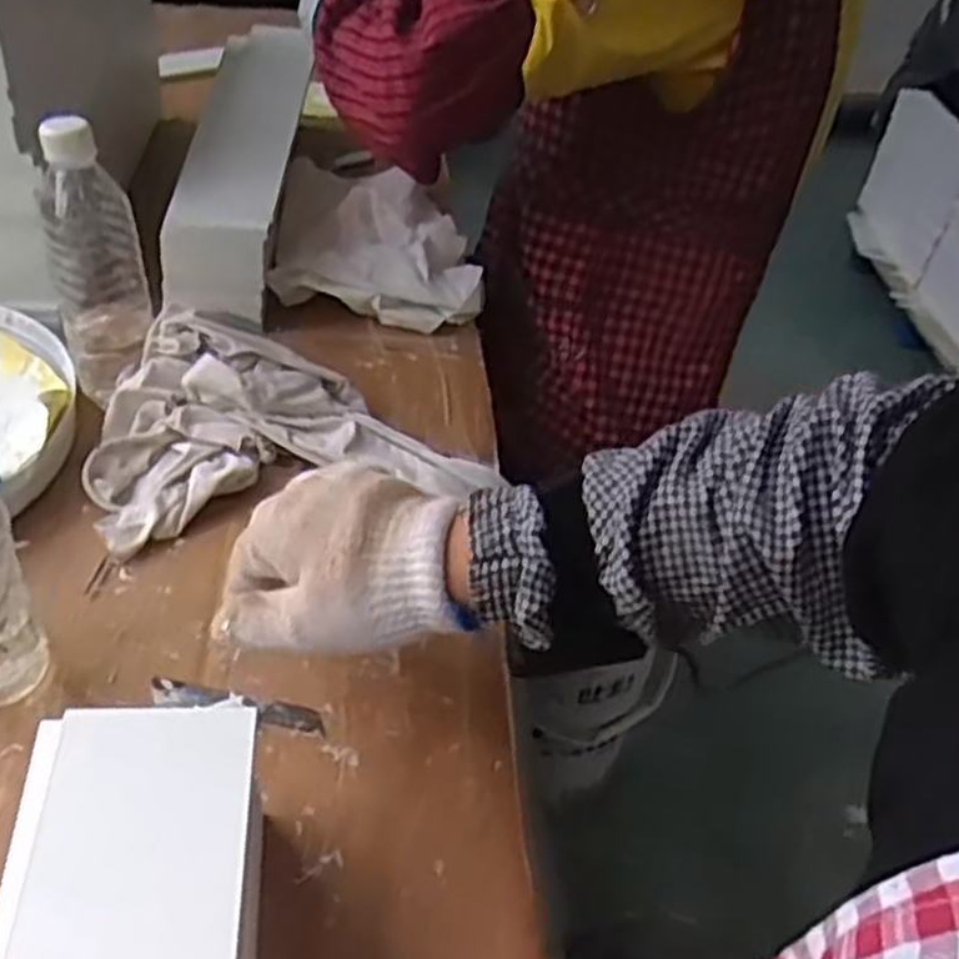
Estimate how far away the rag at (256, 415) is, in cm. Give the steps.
Edges: (103, 542), (493, 468)
Actual size ≈ 28.0 cm
Size in pixels = sqrt((493 - 103)^2 + (542 - 468)^2) = 397 px
Focal length ≈ 960 px
Distance from the camera = focal length * actual size / size in pixels = 960 * 28.0 / 397 = 67.7 cm
